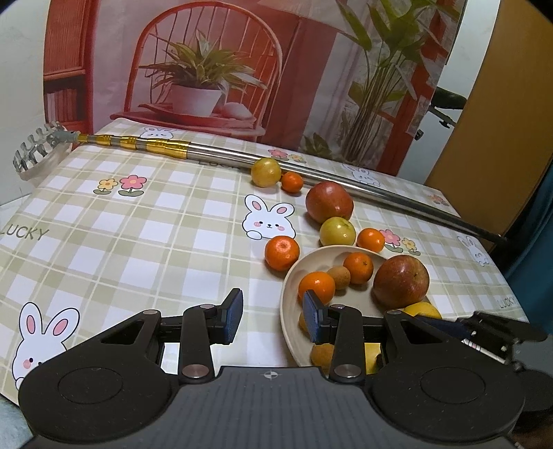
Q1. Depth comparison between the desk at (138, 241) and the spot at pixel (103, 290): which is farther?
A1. The desk at (138, 241).

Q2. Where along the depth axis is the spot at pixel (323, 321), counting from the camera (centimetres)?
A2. Approx. 10.2 cm.

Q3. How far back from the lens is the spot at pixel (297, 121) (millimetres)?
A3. Approx. 712 mm.

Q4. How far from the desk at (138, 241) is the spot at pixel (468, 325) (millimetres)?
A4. Approx. 342 mm.

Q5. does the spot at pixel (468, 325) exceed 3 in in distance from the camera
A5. Yes.

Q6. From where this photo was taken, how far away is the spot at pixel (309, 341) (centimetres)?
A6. Approx. 22.7 cm.

